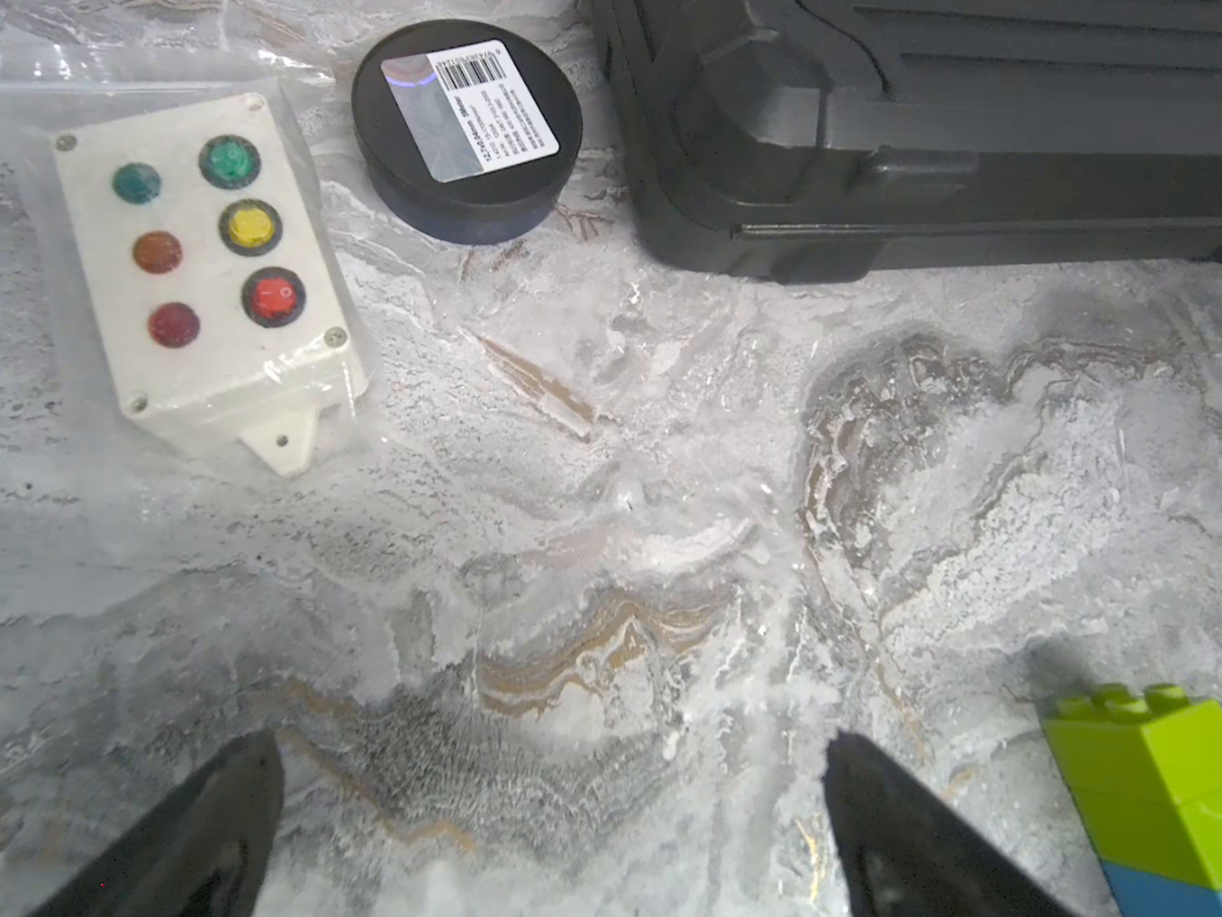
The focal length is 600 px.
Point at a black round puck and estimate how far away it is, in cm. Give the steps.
Position in the image: (466, 108)
Edges: (356, 131), (581, 131)
Apparent span = 581 - 356 = 225 px
Physical span ≈ 8.0 cm
Distance = focal length * physical span / apparent span = 600 * 8.0 / 225 = 21.3 cm
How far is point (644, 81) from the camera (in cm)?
20.6
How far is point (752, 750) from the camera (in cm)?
18.1
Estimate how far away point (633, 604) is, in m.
0.189
